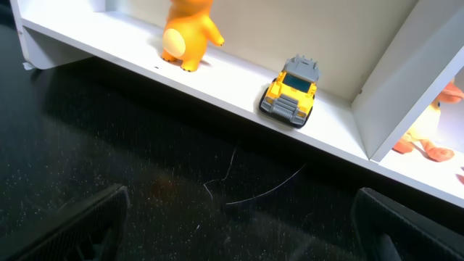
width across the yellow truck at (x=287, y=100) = 54 millimeters
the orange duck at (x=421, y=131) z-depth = 349 millimeters
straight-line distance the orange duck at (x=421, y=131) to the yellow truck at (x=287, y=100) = 235 millimeters
